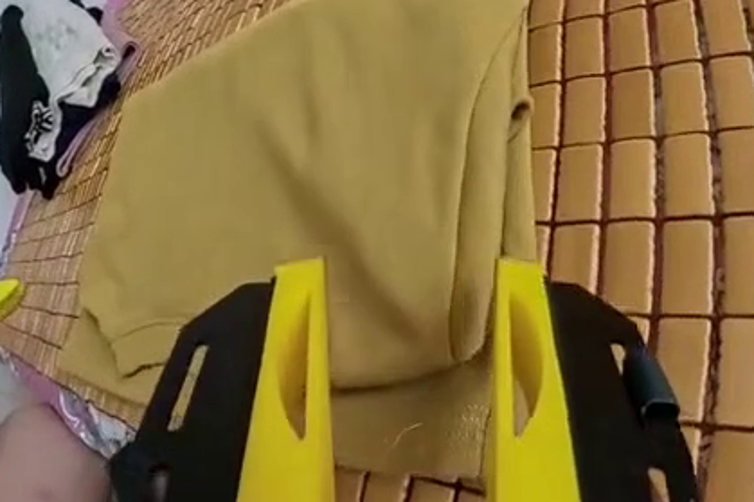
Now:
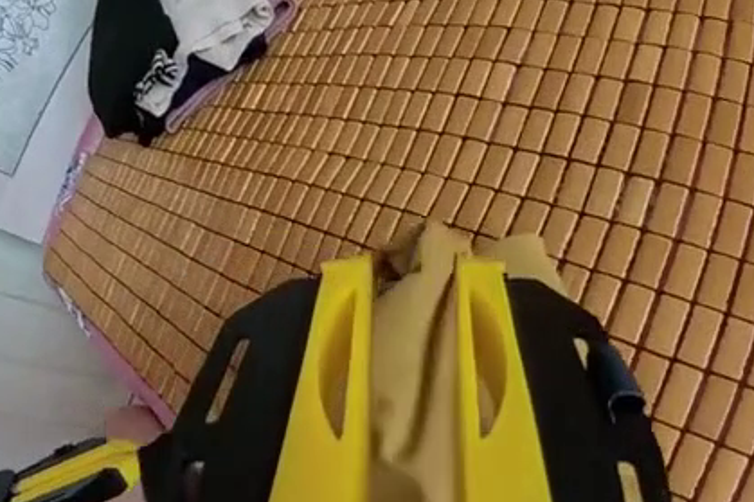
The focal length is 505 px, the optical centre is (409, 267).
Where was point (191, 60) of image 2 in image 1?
[62, 105]
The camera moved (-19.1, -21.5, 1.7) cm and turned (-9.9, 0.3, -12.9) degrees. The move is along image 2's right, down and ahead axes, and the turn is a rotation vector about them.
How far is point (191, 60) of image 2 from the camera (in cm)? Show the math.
Match in image 1: (62, 105)
Lens distortion: too large to triangulate
Depth by eye ~ 58.9 cm
